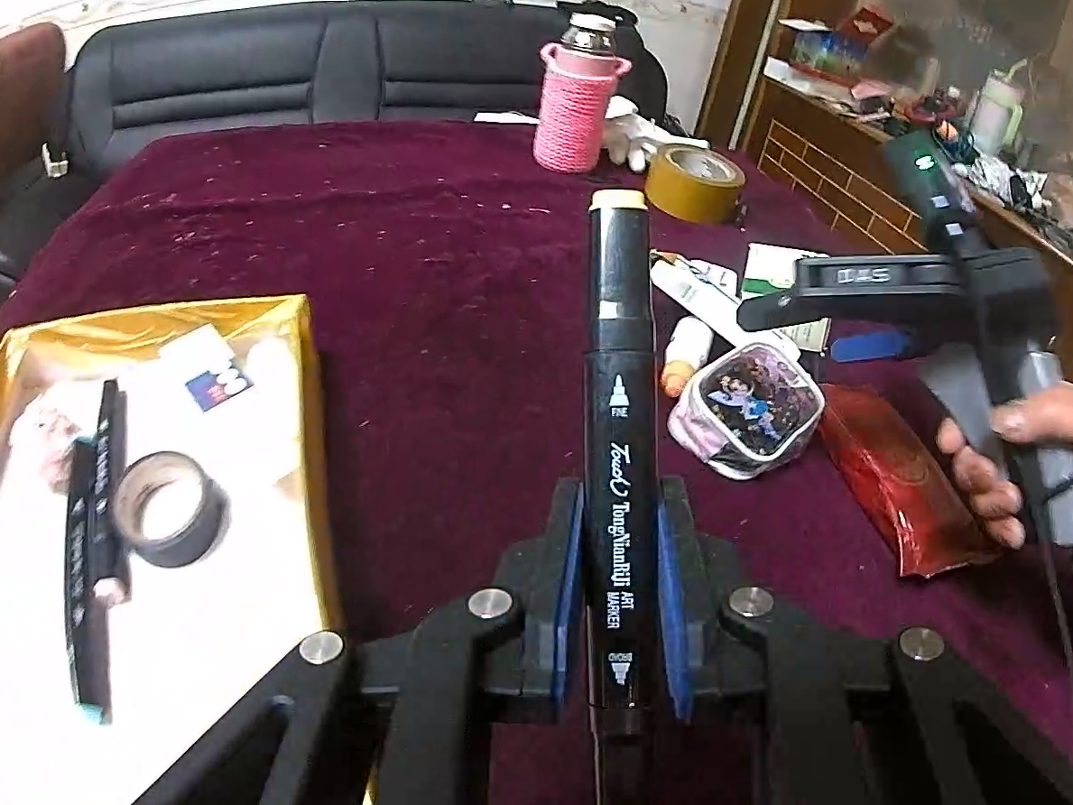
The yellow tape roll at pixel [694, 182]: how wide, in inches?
About 4in.
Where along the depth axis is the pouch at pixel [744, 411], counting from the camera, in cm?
About 31cm.
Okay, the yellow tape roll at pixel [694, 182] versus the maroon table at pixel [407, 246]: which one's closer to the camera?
The maroon table.
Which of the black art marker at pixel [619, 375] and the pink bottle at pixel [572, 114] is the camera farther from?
The pink bottle.
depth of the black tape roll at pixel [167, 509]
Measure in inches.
About 7in.
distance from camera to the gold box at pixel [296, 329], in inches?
About 10in.
